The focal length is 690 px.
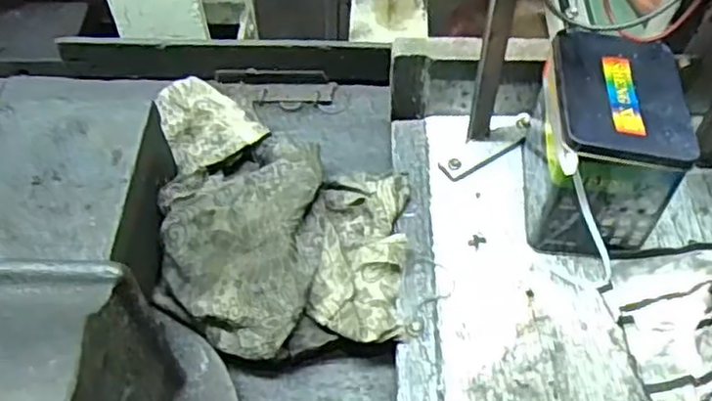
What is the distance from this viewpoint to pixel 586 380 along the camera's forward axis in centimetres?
50.8

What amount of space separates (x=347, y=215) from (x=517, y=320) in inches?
6.79

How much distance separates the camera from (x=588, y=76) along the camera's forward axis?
507 millimetres

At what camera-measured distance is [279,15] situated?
8.212 ft

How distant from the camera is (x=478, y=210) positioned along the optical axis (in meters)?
0.60

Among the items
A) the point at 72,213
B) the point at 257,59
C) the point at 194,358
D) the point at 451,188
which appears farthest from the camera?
the point at 257,59

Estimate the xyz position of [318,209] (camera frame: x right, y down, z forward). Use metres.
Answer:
(-0.032, 0.008, 0.580)

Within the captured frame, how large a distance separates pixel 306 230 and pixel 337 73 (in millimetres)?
222

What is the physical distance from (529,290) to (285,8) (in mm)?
2155

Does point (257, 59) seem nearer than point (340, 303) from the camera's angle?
No

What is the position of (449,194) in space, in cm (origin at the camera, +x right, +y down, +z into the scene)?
(8.3, -0.6, 60.9)

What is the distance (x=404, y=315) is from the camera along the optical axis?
544mm

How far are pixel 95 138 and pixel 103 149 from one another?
0.01 meters

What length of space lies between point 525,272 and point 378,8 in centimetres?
48.2

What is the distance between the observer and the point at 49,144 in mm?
493

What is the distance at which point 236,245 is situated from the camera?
532 millimetres

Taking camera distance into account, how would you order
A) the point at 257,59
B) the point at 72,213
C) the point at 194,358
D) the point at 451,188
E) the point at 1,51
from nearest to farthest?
the point at 72,213, the point at 194,358, the point at 451,188, the point at 257,59, the point at 1,51

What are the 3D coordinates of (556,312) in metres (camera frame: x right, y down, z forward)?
(0.159, 0.089, 0.542)

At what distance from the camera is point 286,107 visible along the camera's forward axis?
71.3 centimetres

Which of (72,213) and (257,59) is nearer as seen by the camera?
(72,213)

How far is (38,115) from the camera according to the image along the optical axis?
0.51 meters

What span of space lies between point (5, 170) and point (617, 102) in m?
0.44

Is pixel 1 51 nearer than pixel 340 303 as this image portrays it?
No
